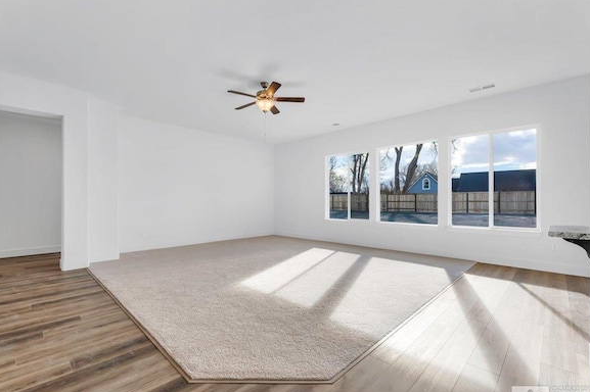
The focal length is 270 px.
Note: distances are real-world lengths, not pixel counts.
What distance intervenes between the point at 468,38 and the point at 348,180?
4.27 metres

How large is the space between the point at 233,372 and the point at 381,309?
5.43 ft

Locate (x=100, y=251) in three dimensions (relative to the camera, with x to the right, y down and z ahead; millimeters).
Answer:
(-3535, 1016, 4786)

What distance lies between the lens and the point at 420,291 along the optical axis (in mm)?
3284

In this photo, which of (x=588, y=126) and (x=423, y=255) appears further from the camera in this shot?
(x=423, y=255)

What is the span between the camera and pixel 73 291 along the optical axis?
129 inches

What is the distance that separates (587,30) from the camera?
2792mm

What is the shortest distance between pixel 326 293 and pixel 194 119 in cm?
472

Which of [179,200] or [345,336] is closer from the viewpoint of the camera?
[345,336]

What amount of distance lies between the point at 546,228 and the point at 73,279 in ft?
23.5

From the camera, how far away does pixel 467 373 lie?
5.79ft

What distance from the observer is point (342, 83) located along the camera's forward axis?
408 centimetres

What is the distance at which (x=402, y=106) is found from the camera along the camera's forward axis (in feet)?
16.8

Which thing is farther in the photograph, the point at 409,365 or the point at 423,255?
the point at 423,255

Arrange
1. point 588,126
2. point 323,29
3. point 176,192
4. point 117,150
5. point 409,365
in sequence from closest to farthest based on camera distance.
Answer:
point 409,365 < point 323,29 < point 588,126 < point 117,150 < point 176,192

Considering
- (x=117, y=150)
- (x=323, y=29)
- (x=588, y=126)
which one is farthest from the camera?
(x=117, y=150)

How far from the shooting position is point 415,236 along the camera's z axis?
5.56 meters

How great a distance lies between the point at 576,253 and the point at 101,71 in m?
7.30

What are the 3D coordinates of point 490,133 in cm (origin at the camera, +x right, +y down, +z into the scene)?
(344, -111, 478)

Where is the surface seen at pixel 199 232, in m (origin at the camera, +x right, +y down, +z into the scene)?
(-2.43, 0.93, 6.77)

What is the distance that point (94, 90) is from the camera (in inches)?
172

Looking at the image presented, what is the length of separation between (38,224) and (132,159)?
92.9 inches

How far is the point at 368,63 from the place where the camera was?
350cm
